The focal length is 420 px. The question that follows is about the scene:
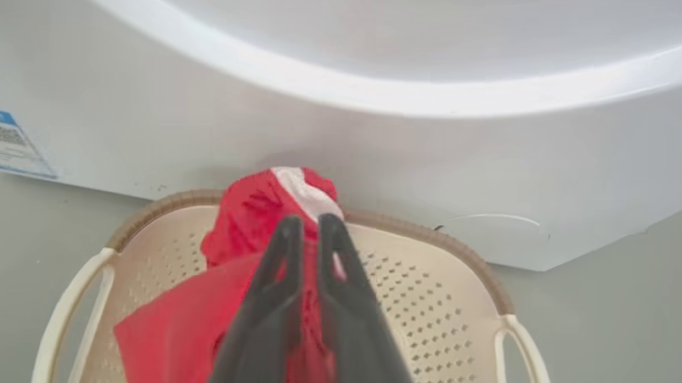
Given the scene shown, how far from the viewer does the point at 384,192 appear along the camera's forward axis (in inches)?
13.99

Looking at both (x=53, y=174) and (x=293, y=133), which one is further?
(x=53, y=174)

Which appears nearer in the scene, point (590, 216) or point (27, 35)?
point (27, 35)

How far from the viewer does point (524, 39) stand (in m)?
0.240

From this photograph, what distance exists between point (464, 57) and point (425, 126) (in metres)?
0.048

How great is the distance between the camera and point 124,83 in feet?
0.885

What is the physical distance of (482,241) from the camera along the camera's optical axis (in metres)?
0.421

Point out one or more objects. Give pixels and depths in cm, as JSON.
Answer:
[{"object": "cream basket", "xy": [459, 308], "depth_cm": 35.2}, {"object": "washing machine", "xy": [374, 77], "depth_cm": 26.8}]

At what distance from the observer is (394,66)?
0.261 metres

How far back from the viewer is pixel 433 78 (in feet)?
0.873

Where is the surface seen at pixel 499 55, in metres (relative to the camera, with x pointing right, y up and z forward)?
(0.092, 0.079, 0.250)

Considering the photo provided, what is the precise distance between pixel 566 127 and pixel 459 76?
0.074m

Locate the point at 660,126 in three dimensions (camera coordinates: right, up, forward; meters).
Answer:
(0.193, 0.039, 0.259)

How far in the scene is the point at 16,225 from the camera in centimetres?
39.7

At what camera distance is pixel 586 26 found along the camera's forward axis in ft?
0.753

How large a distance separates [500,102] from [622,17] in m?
0.073
